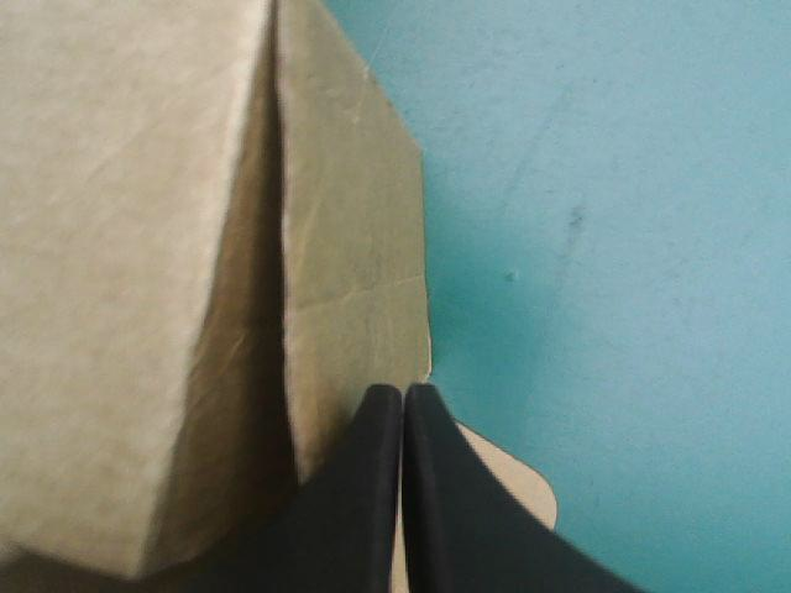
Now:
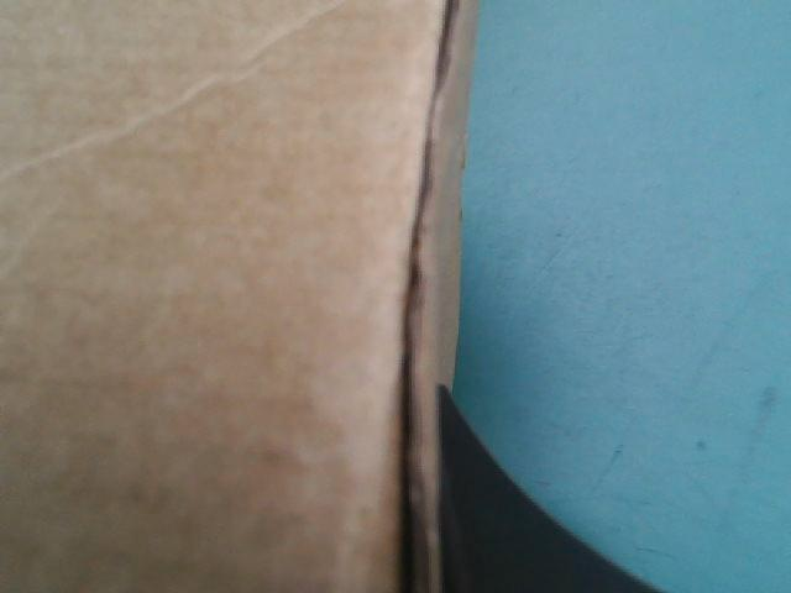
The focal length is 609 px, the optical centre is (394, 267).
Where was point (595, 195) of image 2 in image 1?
[385, 21]
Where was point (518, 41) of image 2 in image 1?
out of view
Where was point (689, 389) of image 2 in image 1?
[495, 218]
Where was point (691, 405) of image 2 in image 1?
[499, 235]
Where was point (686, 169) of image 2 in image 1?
out of view
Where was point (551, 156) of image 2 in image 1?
out of view
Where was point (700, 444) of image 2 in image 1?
[510, 273]
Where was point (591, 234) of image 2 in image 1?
[385, 64]
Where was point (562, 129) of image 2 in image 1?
out of view
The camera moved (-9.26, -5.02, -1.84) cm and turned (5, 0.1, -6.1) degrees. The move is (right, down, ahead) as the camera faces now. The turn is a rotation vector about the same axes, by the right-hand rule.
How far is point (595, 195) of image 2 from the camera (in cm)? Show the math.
Match in image 1: (385, 21)
Lens distortion: small
Corrected for the turn = (385, 21) rotated by (-5, -0.1, 6.1) degrees = (407, 81)
Shift in x = 407 - 595 = -188 px
Pixels from centre = 407 - 394 = 13 px
Depth = (focal length * move right - pixels from centre * move ahead) / shift = (609 * (-9.26) - 13 * (-1.84)) / (-188) = (-5639.34 - (-23.92)) / (-188) = -5615.42 / (-188) = 29.9 cm
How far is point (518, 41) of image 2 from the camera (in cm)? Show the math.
Match in image 1: out of view, so can't triangulate
Depth by eye ≈ 31.4 cm
